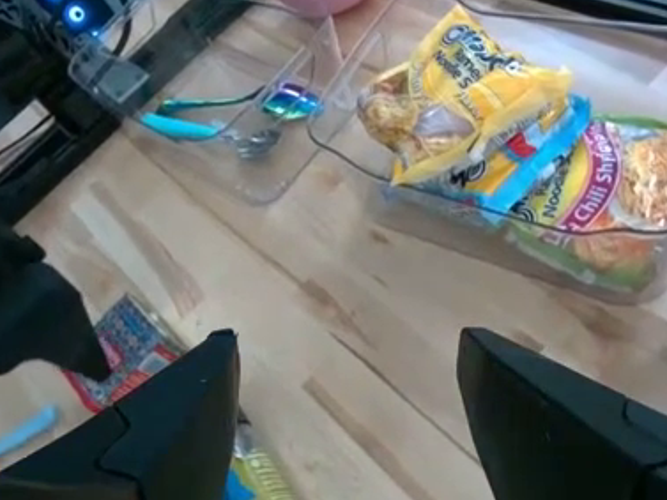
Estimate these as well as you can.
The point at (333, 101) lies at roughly 565 mm from the camera.
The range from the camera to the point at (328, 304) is 451 mm.
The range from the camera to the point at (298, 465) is 392 mm.
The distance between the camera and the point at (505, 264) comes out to 418 mm.
